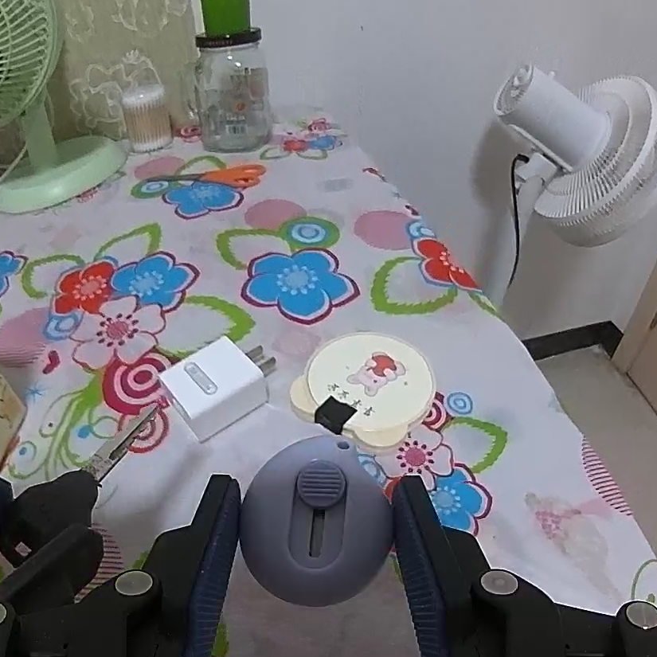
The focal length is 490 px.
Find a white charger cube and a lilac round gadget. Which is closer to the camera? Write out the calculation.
White charger cube: at (214, 386), depth ≈ 24.7 cm
Lilac round gadget: at (316, 519), depth ≈ 11.4 cm
Comparison: 11.4 < 24.7
Closer to the camera: lilac round gadget
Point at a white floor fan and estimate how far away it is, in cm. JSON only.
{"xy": [608, 146], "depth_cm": 53.4}
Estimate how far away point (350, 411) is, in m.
0.254
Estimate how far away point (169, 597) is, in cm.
7.5
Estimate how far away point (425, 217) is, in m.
0.819
